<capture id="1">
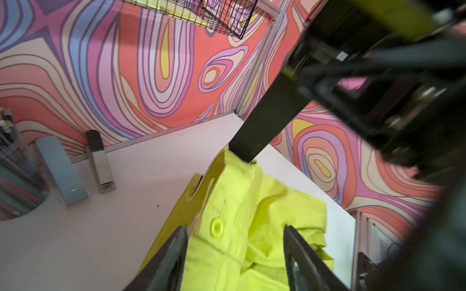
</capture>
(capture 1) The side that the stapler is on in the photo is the left.
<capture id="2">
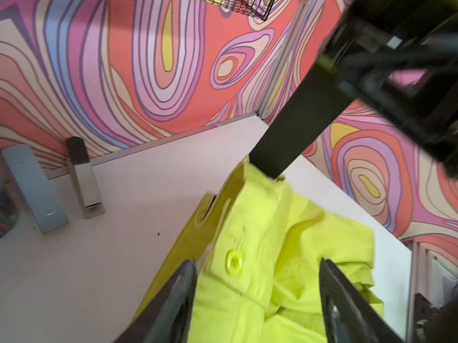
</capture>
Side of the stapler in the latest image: left.
